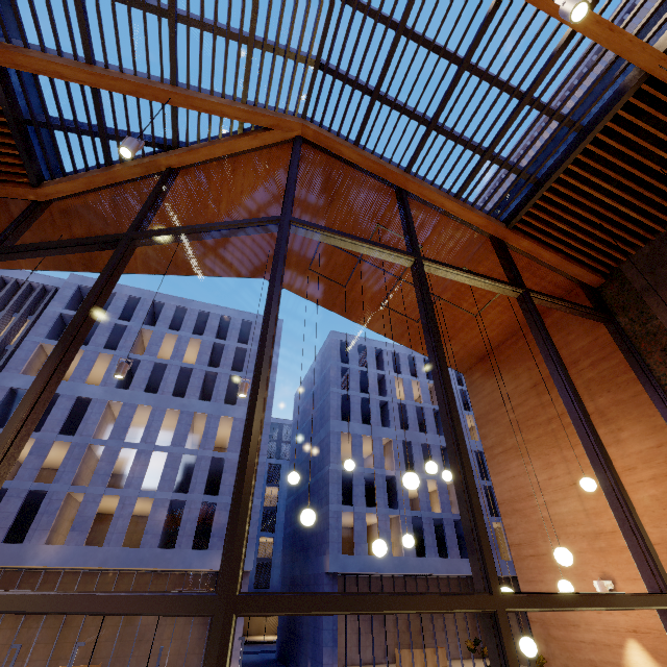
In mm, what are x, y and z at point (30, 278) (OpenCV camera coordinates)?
(-26199, -4735, 28859)

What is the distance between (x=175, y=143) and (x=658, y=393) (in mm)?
8774

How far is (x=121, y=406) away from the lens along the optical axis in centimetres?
2452

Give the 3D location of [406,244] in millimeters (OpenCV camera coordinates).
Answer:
(1173, -1423, 5324)

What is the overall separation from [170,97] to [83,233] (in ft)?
11.3

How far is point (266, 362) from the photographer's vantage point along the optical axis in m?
3.06

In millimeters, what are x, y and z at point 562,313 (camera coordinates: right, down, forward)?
(4802, -427, 7000)

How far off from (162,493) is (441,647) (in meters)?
25.8

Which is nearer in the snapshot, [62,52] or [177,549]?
[62,52]

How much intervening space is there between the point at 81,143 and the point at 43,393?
4.36 m

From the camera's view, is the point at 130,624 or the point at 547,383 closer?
the point at 547,383

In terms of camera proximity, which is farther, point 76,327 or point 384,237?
point 384,237

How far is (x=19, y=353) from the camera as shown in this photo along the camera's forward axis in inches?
955

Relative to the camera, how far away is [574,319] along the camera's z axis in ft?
22.0

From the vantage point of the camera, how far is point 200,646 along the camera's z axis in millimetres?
24359

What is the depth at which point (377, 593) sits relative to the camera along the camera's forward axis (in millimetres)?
2318

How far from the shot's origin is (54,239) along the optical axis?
6.62m

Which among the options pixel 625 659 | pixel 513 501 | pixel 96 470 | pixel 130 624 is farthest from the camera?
pixel 130 624

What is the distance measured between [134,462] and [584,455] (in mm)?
25563

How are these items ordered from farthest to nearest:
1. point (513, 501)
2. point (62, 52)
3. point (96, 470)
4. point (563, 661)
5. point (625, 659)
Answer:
point (96, 470) → point (513, 501) → point (563, 661) → point (625, 659) → point (62, 52)

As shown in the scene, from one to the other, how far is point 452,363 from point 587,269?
3984mm

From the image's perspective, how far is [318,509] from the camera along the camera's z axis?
90.8 feet

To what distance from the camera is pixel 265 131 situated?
5777 mm
